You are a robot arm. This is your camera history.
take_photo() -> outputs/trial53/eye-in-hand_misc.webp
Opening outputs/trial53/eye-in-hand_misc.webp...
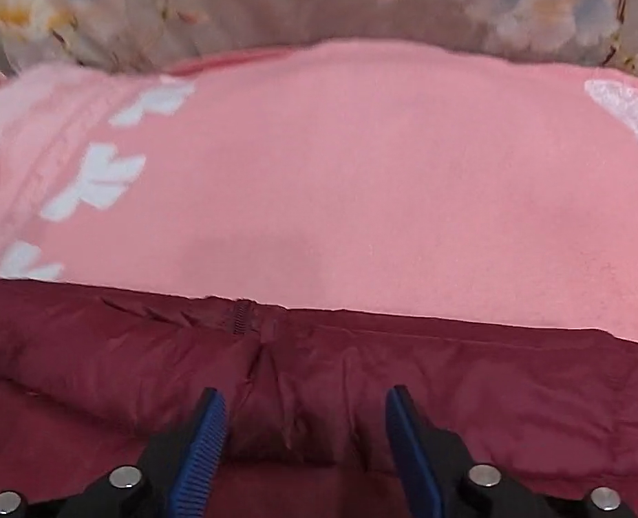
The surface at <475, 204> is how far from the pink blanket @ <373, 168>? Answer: 9.0 centimetres
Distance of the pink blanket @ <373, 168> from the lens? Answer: 34.3 centimetres
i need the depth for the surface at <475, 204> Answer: 30.2 centimetres
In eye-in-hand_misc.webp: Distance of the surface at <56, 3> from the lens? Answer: 45.0 centimetres
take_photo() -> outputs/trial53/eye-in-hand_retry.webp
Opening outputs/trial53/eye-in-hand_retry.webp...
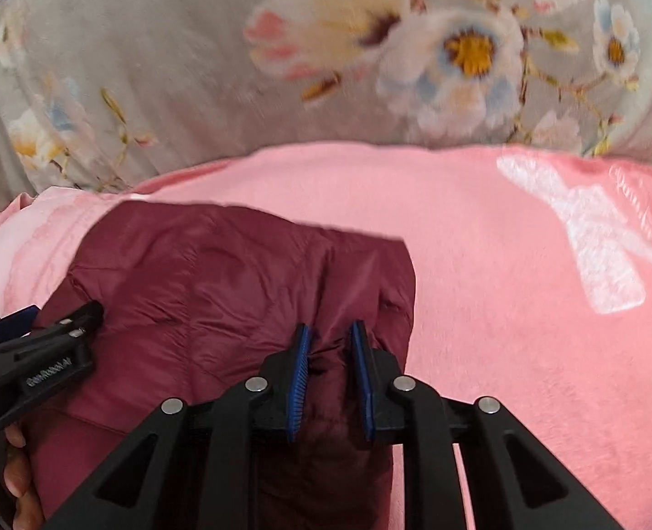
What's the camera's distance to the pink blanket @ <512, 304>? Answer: 17.1 centimetres
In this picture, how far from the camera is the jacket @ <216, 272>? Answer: 12.9 centimetres
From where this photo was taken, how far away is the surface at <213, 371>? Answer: 10.9 centimetres
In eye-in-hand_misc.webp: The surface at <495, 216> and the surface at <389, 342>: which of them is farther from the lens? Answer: the surface at <495, 216>
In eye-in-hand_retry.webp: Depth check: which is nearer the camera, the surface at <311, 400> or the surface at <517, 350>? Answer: the surface at <311, 400>
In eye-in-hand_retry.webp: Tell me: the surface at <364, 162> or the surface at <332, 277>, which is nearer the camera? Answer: the surface at <332, 277>
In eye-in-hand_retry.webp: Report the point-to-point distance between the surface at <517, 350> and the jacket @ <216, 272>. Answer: 18.9 centimetres
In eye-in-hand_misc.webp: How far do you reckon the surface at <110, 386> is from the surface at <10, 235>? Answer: 30.4 centimetres
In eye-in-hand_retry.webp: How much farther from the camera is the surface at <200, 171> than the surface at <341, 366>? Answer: 26.1 centimetres
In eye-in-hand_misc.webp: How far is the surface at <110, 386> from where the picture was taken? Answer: 16.6 centimetres
